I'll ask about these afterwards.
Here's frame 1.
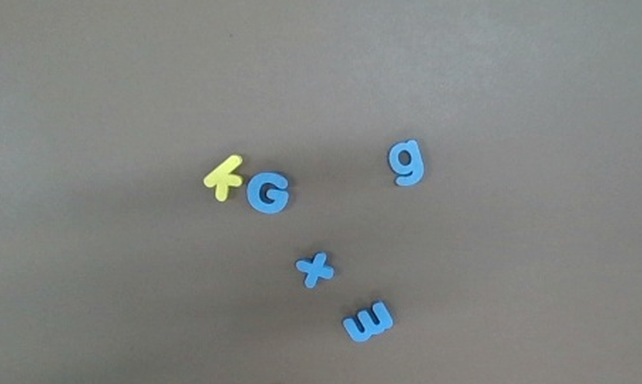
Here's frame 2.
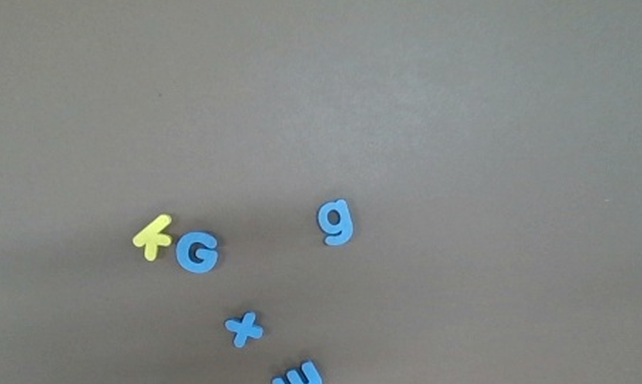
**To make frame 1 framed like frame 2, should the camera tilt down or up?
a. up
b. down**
a.

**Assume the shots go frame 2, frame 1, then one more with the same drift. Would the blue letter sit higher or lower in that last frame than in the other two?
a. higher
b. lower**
a.

